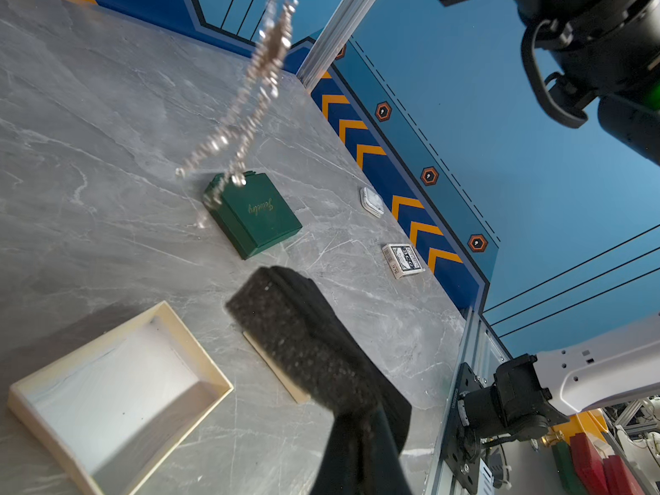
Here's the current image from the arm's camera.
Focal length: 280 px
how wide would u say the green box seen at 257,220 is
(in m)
0.08 m.
